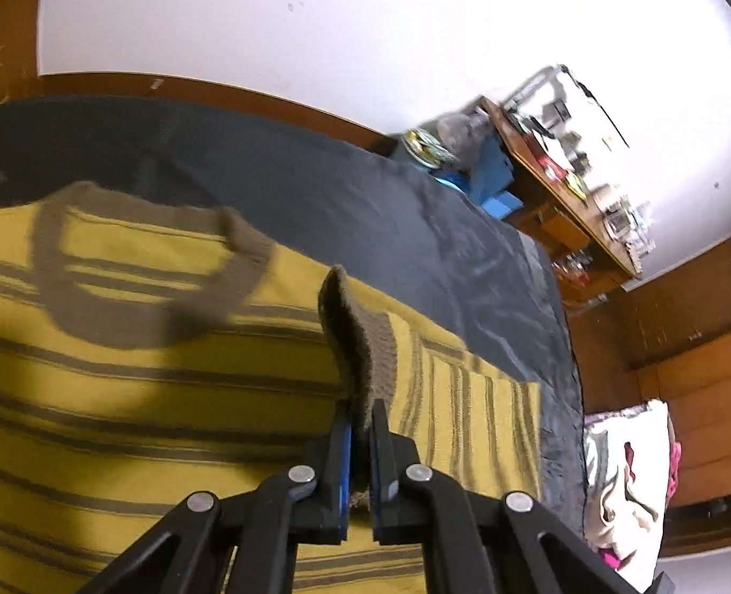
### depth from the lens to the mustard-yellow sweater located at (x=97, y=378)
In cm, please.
It's 14.8 cm away.

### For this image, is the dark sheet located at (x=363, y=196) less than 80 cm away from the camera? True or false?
true

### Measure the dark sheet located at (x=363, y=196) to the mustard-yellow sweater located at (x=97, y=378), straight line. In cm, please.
Somewhere around 30.0 cm.

